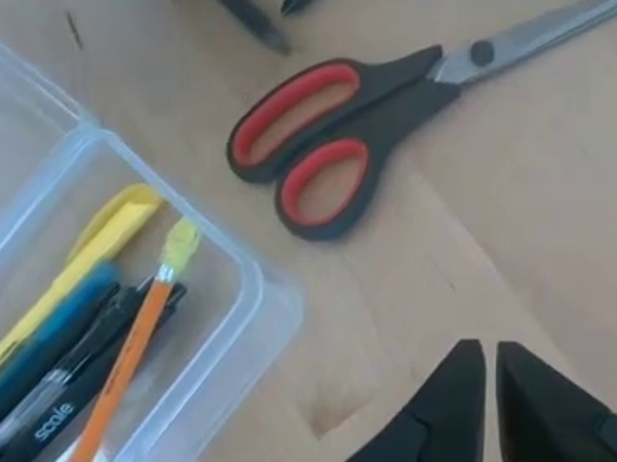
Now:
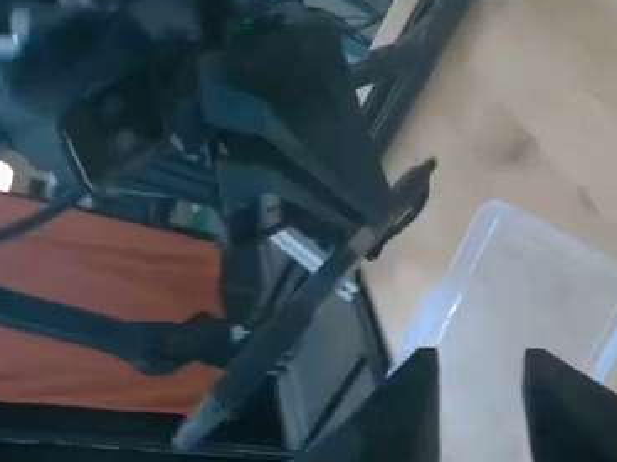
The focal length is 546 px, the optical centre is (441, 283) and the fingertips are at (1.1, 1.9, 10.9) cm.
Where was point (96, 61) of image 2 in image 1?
out of view
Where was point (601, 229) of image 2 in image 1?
[80, 65]
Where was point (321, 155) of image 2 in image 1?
out of view
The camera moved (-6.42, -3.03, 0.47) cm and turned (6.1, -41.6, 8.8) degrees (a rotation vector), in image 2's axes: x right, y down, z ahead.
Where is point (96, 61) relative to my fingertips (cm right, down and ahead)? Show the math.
In image 1: out of view, so can't triangulate
Depth by eye: about 19.1 cm
Right of the camera: about -12.3 cm
Down from the camera: about -7.9 cm
From the fingertips = (right, down, depth) - fingertips = (-12.3, -7.9, 19.1) - (1.1, 1.9, 10.9) = (-13.4, -9.8, 8.2) cm
Would the fingertips close on that exact spot? no
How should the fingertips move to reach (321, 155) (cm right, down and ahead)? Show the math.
In image 1: out of view, so can't triangulate
Depth by eye: about 20.1 cm
Right of the camera = (x - centre x) * depth / focal length = (321 - 441) * 20.1 / 546 = -4.4 cm
Down from the camera = (y - centre y) * depth / focal length = (155 - 283) * 20.1 / 546 = -4.7 cm
From the fingertips = (right, down, depth) - fingertips = (-4.4, -4.7, 20.1) - (1.1, 1.9, 10.9) = (-5.5, -6.6, 9.2) cm
Would the fingertips close on that exact spot? no
